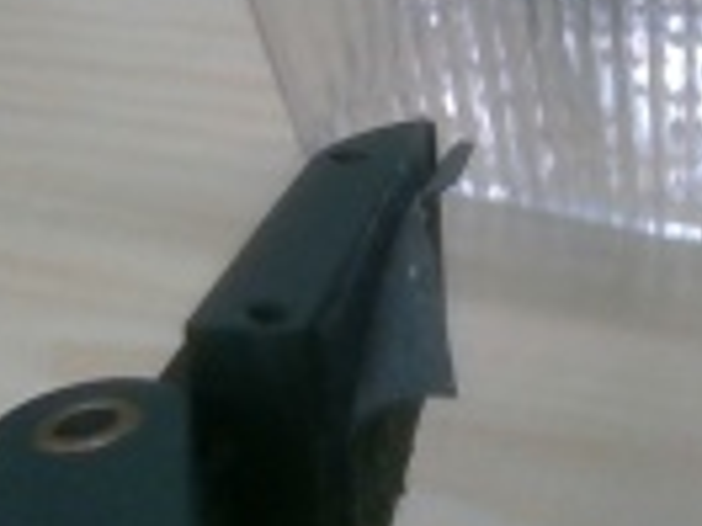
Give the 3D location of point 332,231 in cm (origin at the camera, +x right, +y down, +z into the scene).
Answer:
(-0.1, -0.2, 8.5)

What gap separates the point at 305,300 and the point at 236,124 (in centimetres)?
18.2

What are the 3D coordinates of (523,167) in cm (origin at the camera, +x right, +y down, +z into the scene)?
(3.1, -1.7, 21.0)

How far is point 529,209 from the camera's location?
218 millimetres

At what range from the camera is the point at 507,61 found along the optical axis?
19.0 cm

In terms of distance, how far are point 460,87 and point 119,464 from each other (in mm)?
142

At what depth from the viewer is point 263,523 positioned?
3.06 inches

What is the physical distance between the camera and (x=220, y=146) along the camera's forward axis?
9.84 inches

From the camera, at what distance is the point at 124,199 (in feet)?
0.796

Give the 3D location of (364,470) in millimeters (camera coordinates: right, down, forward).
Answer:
(1, 14, 81)

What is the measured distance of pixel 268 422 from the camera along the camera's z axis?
75 millimetres

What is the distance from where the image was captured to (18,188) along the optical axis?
0.251 m

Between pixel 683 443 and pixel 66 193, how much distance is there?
0.440 ft

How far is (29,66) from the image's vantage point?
0.282m

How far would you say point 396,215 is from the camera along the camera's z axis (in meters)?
0.090

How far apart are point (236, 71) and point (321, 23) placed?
0.211 ft
